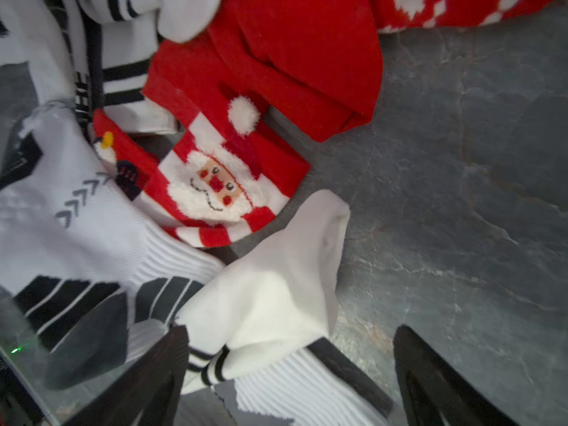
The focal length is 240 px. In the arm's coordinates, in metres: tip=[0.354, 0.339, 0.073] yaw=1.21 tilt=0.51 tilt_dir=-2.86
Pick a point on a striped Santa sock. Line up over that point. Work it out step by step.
Striped Santa sock: pixel (218, 186)
Spot straight below the gripper: (305, 312)
Offset right in the picture ≈ -0.062 m
Offset up in the picture ≈ 0.058 m
Picture right, in the arm's axes = (cos(yaw), sin(yaw)) = (cos(1.21), sin(1.21)) = (0.353, 0.936)
Picture up, in the arm's axes = (-sin(yaw), cos(yaw)) = (-0.936, 0.353)
Move = offset right × picture right + offset up × picture up = -0.062 × (0.353, 0.936) + 0.058 × (-0.936, 0.353) = (-0.076, -0.038) m
Goal = tip + move = (0.354, 0.339) + (-0.076, -0.038) = (0.278, 0.301) m
Length of the move = √((-0.076)² + (-0.038)²) = 0.085 m
Lined up before the move (within 0.02 m)? 0.085 ≥ 0.02, so no
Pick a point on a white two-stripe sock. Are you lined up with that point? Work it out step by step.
White two-stripe sock: pixel (277, 279)
Spot straight below the gripper: (305, 312)
Offset right in the picture ≈ -0.014 m
Offset up in the picture ≈ 0.015 m
Picture right, in the arm's axes = (cos(yaw), sin(yaw)) = (cos(1.21), sin(1.21)) = (0.353, 0.936)
Picture up, in the arm's axes = (-sin(yaw), cos(yaw)) = (-0.936, 0.353)
Move = offset right × picture right + offset up × picture up = -0.014 × (0.353, 0.936) + 0.015 × (-0.936, 0.353) = (-0.019, -0.008) m
Goal = tip + move = (0.354, 0.339) + (-0.019, -0.008) = (0.335, 0.331) m
Length of the move = √((-0.019)² + (-0.008)²) = 0.021 m
Lined up (within 0.02 m)? 0.021 ≥ 0.02, so no
